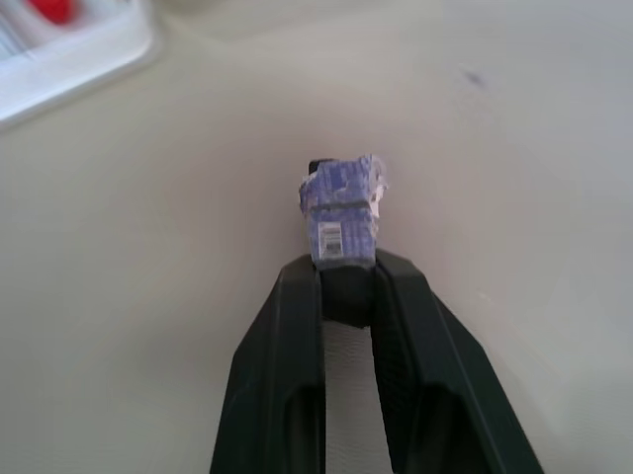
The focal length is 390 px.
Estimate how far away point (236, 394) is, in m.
0.06
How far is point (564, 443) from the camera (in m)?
0.09
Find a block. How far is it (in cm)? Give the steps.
Position in the image: (341, 212)
Edge pixels: (303, 214), (378, 210)
Size in pixels = sqrt((378 - 303)^2 + (214 - 210)^2) = 75 px
Actual size ≈ 1.8 cm
Distance = focal length * actual size / size in pixels = 390 * 1.8 / 75 = 9.4 cm
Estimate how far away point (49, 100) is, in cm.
14.5
